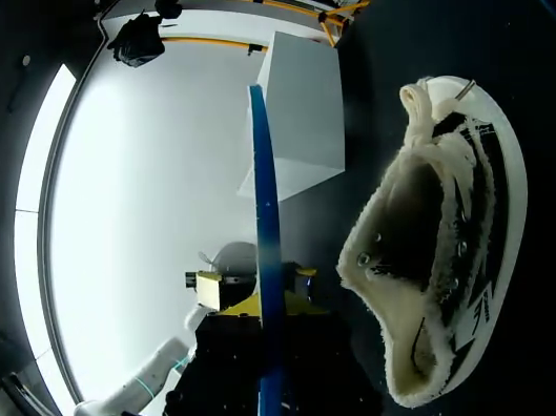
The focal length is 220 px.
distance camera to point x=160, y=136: 1.4 m
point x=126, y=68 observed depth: 1.3 m
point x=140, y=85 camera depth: 1.4 m
